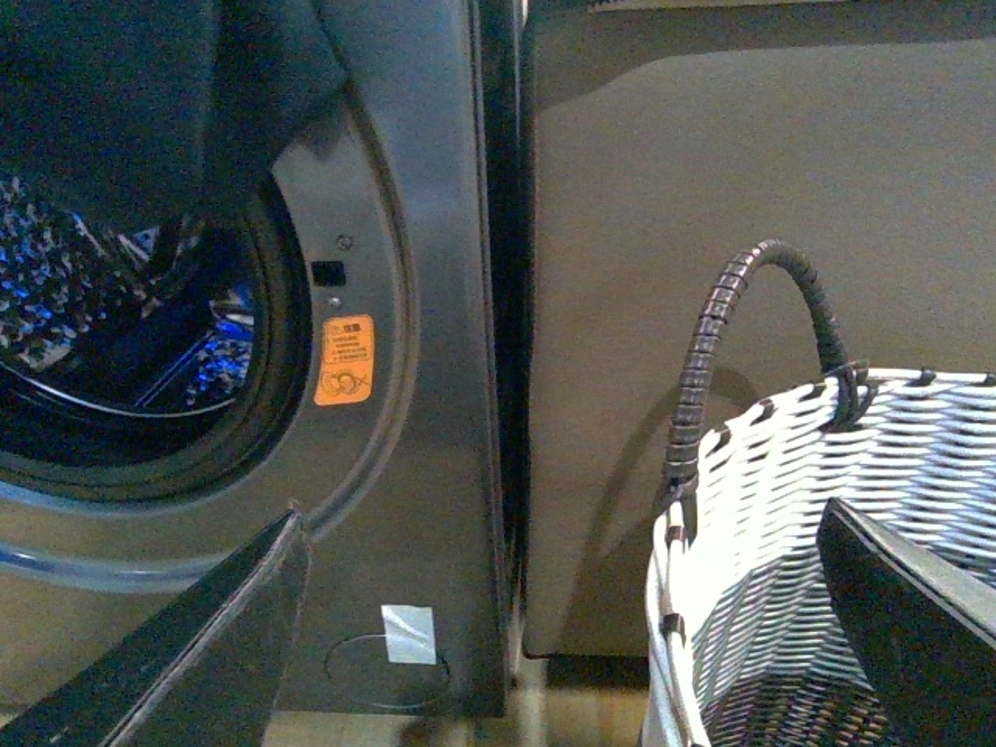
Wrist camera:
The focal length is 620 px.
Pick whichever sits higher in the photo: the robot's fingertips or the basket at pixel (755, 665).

The robot's fingertips.

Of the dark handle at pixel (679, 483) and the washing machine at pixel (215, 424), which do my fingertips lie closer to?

The dark handle.

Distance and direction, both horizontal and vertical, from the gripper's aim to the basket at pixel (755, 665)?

Right by 162 millimetres / down by 298 millimetres.

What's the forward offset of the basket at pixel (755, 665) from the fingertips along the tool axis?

About 183 millimetres.

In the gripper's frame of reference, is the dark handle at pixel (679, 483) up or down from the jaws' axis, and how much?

Down by 76 millimetres.

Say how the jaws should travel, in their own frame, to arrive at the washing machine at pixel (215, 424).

Left by 199 millimetres / down by 163 millimetres / forward by 268 millimetres.

